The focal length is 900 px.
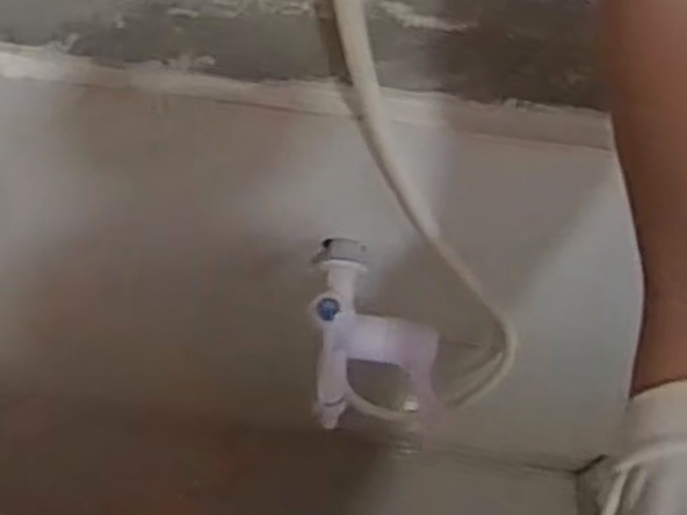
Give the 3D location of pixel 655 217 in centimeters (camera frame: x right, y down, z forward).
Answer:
(10.6, -1.4, 30.8)

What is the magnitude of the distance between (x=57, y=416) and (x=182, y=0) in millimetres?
1203

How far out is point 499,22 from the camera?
0.466m

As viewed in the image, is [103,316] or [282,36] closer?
[282,36]

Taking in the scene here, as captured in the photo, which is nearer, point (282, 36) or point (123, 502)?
point (282, 36)

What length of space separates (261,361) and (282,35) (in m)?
1.056

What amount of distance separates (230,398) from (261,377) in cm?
6.9

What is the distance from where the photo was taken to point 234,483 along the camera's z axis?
5.039 ft

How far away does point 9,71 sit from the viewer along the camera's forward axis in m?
0.547

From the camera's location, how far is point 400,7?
18.40 inches

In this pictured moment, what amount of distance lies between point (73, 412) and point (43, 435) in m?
0.065

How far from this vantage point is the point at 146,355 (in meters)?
1.541

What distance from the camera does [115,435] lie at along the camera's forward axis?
5.072ft

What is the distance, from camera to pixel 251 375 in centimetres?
151.2

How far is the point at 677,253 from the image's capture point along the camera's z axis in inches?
11.81

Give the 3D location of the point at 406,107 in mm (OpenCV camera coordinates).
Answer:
(38, -90, 537)

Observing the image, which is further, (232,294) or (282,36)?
(232,294)

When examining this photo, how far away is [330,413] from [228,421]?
0.833 metres

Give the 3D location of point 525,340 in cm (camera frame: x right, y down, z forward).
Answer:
(18.2, 8.3, 90.5)

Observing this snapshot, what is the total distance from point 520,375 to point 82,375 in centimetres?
89.1

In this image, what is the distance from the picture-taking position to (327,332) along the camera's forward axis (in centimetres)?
65.5
